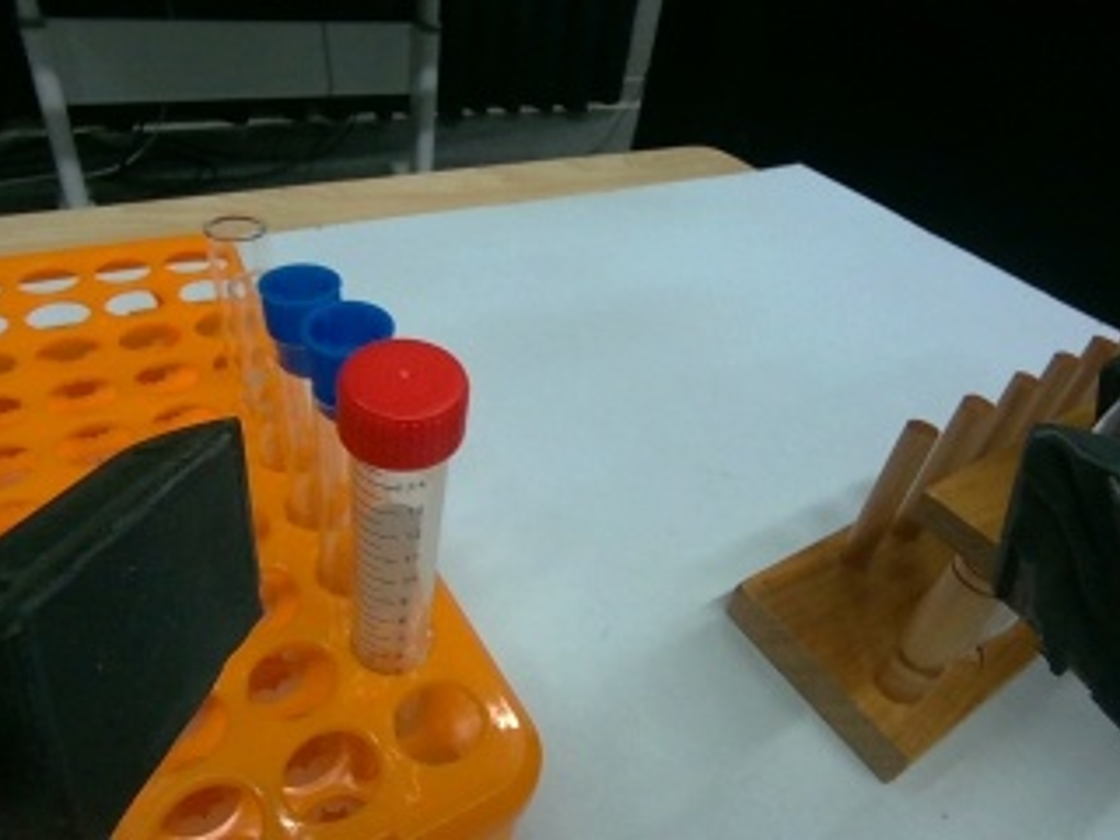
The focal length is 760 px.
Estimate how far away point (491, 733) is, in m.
0.154
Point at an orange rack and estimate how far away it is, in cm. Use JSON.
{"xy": [5, 365], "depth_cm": 22.3}
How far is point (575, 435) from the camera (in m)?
0.309
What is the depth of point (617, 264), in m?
0.432
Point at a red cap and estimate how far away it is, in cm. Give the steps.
Location: (400, 379)
Edge pixels: (337, 406), (467, 406)
Apparent span = 467 - 337 = 130 px
Real span: about 2.0 cm
Depth = focal length * real span / apparent span = 760 * 2.0 / 130 = 11.7 cm
